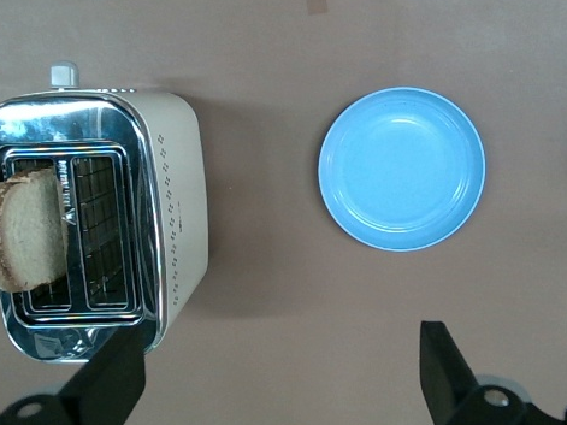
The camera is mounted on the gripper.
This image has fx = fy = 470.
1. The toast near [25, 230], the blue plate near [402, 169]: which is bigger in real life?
blue plate
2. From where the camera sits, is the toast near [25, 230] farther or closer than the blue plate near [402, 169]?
closer
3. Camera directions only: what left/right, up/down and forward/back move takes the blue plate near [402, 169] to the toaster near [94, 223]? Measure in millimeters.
left 310, down 45, back 147
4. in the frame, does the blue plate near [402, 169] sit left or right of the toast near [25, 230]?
right
